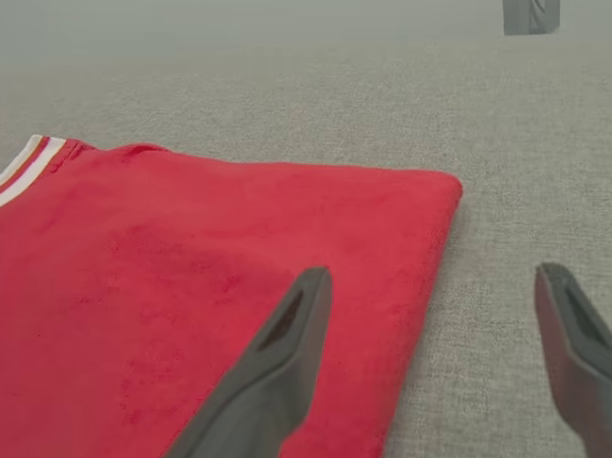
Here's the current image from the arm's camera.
[request] The spot at (377, 252) closer than 14 cm to the lens? Write 1 for yes and 0 for no.
[reply] 0
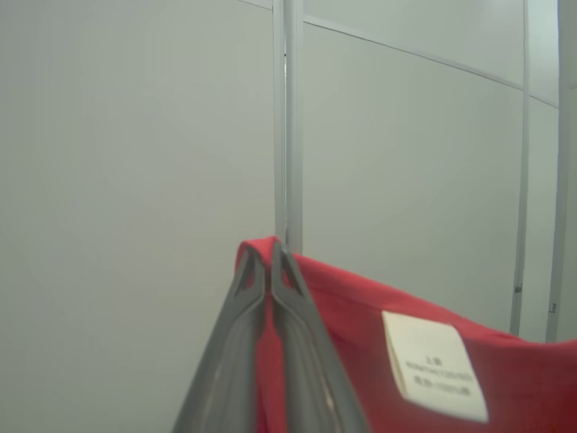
[request] The spot at (324, 30) closer than 30 cm to the lens? Write 1 for yes and 0 for no.
[reply] 0
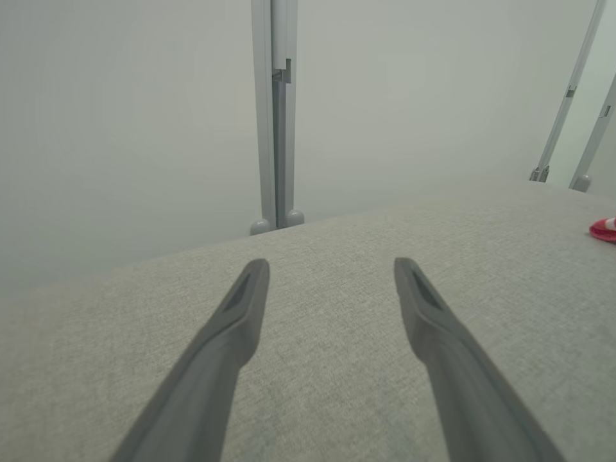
[request] The spot at (526, 274) closer than 53 cm to the lens? Write 1 for yes and 0 for no.
[reply] 1
